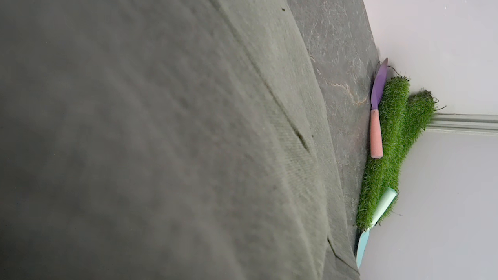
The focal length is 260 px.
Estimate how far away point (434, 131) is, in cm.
76.3
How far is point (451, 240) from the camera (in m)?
0.649
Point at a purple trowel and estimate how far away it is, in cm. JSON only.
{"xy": [375, 130], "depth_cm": 58.9}
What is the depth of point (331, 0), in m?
0.395
